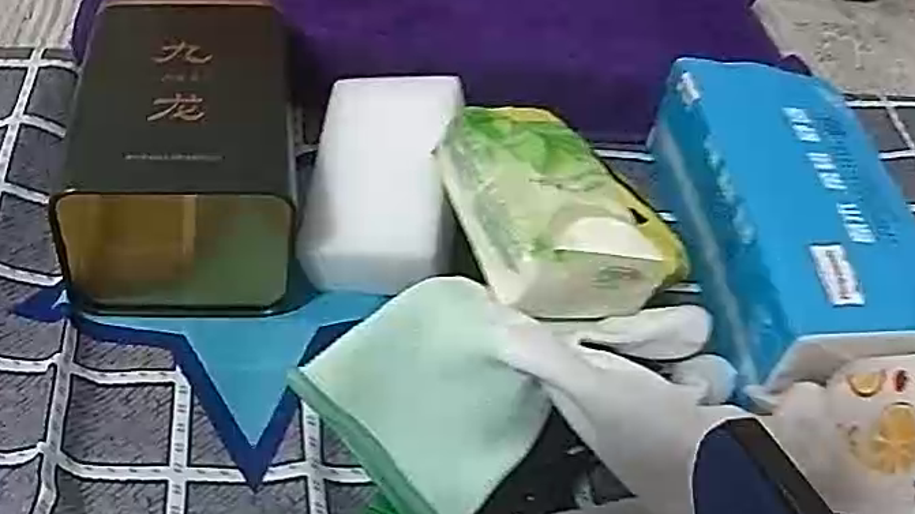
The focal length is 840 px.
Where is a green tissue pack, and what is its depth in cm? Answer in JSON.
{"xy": [557, 218], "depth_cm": 24.9}
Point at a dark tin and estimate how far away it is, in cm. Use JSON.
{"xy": [175, 154], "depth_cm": 26.7}
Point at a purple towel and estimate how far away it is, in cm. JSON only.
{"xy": [458, 3], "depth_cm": 46.3}
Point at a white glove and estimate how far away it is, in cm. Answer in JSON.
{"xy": [621, 368], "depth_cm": 23.2}
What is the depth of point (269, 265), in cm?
28.5
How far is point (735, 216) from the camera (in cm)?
28.9
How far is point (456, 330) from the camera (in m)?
0.230
